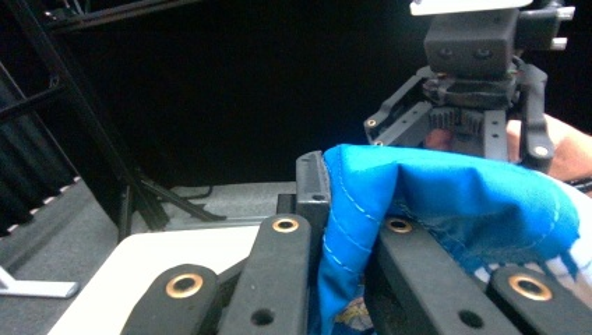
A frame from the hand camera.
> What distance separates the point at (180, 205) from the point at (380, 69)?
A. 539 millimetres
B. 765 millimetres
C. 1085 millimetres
C.
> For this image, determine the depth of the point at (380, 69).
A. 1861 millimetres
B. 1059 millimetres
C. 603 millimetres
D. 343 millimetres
B.
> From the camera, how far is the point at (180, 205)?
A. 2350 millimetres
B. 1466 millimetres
B.
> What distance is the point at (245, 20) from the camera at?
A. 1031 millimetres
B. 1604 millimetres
A.
